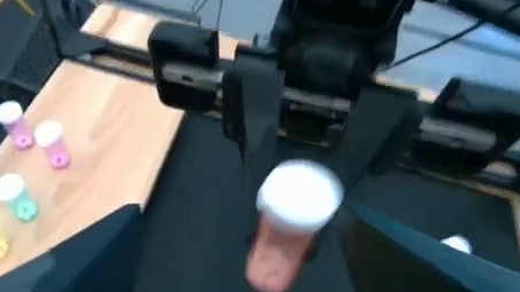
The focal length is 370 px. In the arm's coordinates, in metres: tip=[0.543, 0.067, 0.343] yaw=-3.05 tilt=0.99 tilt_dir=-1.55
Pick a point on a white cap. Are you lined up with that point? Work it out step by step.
White cap: at (300, 192)
Spot straight below the gripper: below the picture
Offset right in the picture ≈ 0.026 m
Offset up in the picture ≈ 0.021 m
Picture right, in the arm's axes = (cos(yaw), sin(yaw)) = (cos(-3.05), sin(-3.05)) = (-0.996, -0.091)
Picture up, in the arm's axes = (-sin(yaw), cos(yaw)) = (0.091, -0.996)
Move = offset right × picture right + offset up × picture up = 0.026 × (-0.996, -0.091) + 0.021 × (0.091, -0.996) = (-0.024, -0.023) m
New position = tip + move = (0.543, 0.067) + (-0.024, -0.023) = (0.519, 0.044) m
Length of the move = √((-0.024)² + (-0.023)²) = 0.033 m
Lined up (within 0.02 m)? 0.033 ≥ 0.02, so no
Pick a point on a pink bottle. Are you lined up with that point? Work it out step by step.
Pink bottle: at (8, 113)
Spot straight below the gripper: below the picture
Offset right in the picture ≈ -0.205 m
Offset up in the picture ≈ 0.230 m
Picture right, in the arm's axes = (cos(yaw), sin(yaw)) = (cos(-3.05), sin(-3.05)) = (-0.996, -0.091)
Picture up, in the arm's axes = (-sin(yaw), cos(yaw)) = (0.091, -0.996)
Move = offset right × picture right + offset up × picture up = -0.205 × (-0.996, -0.091) + 0.230 × (0.091, -0.996) = (0.225, -0.210) m
New position = tip + move = (0.543, 0.067) + (0.225, -0.210) = (0.768, -0.143) m
Length of the move = √(0.225² + (-0.210)²) = 0.308 m
Lined up (within 0.02 m)? 0.308 ≥ 0.02, so no
